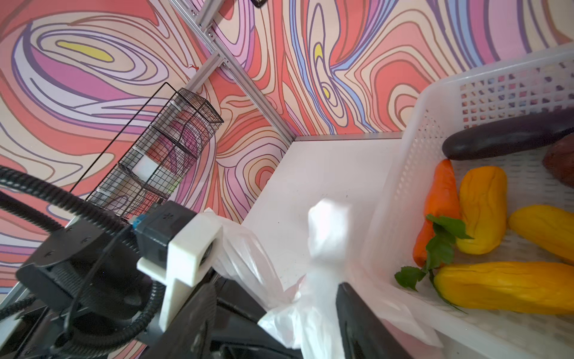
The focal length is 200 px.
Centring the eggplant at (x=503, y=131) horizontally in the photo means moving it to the left.
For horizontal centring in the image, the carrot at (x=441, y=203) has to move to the left.
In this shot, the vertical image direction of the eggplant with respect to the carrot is up.
